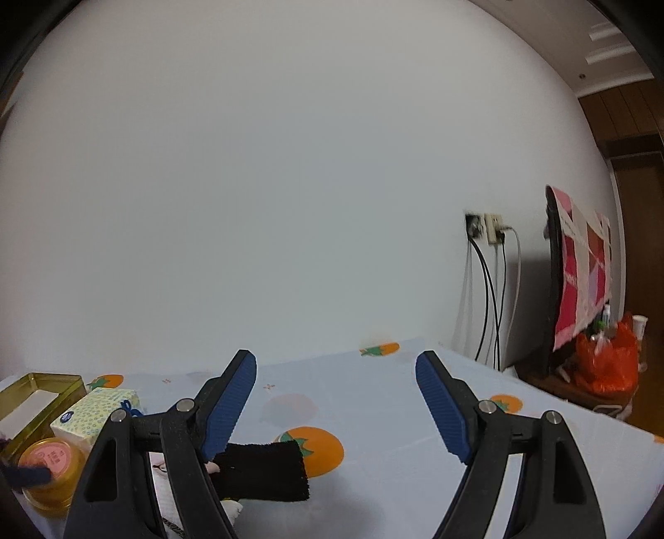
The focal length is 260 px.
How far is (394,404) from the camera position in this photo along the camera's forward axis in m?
0.284

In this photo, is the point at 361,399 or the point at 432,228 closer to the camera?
the point at 361,399

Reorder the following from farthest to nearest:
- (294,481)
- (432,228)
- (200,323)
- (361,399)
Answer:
(432,228) > (200,323) > (361,399) > (294,481)

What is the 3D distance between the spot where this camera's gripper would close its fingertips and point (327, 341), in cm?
35.3

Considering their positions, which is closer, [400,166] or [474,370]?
[474,370]

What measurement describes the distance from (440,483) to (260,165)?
1.633ft

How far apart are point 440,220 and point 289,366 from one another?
428 millimetres

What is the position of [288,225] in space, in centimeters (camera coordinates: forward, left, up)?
(42.8, 8.0, 10.5)

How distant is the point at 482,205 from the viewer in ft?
1.786

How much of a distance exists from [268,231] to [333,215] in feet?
0.389

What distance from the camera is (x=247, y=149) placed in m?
0.383

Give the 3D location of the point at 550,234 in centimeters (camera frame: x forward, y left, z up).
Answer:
(48.3, -57.4, 13.8)

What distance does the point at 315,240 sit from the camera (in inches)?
17.56

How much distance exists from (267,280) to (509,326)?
0.684 meters

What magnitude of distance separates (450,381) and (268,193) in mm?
411

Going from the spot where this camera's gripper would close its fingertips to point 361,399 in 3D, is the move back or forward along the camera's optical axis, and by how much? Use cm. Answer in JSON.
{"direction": "forward", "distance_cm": 17.5}

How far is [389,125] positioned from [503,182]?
1.242ft

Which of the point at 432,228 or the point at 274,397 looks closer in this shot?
the point at 274,397

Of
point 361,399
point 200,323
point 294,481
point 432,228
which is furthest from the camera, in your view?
point 432,228

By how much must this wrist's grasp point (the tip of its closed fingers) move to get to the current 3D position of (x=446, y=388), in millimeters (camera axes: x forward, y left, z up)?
(-50, -39, 0)

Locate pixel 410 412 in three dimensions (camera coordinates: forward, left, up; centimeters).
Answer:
(26.3, -8.8, -14.8)

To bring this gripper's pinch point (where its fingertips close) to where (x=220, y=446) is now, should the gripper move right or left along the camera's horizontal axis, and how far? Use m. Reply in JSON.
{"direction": "left", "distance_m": 0.037}

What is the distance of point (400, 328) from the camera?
20.38 inches

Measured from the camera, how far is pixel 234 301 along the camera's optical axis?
1.382 ft

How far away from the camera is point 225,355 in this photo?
0.427m

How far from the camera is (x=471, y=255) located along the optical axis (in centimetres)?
55.1

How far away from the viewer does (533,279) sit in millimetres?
640
